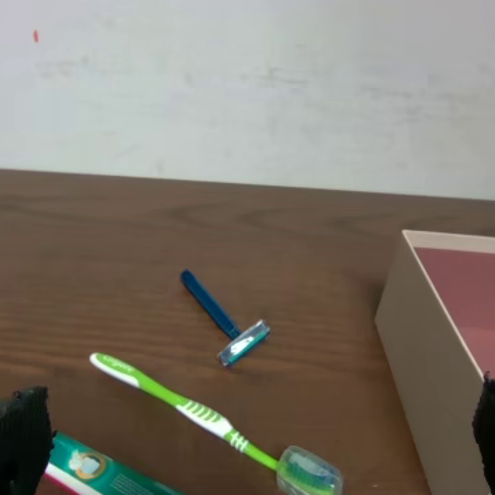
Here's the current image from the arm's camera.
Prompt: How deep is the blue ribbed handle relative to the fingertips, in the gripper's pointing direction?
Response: 9.9in

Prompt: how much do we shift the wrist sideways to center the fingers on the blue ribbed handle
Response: 1.7in left

